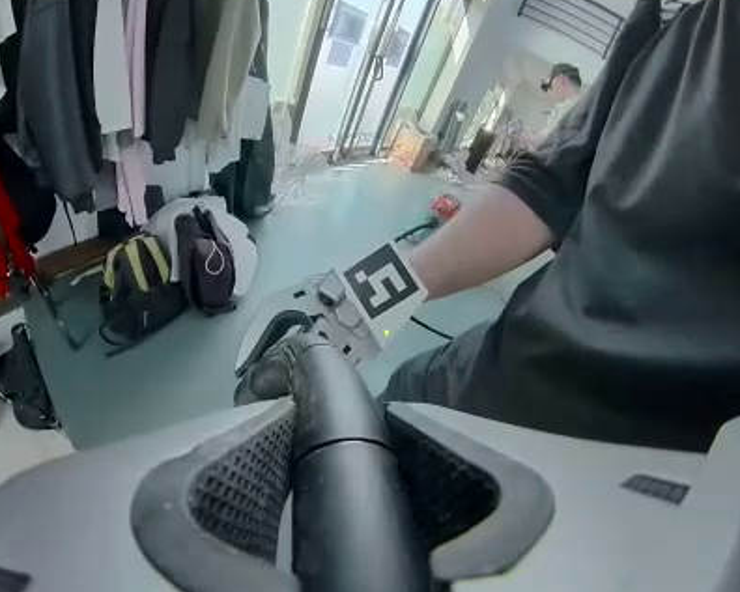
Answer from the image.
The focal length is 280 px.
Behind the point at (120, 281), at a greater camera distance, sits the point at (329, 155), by 1923 mm.
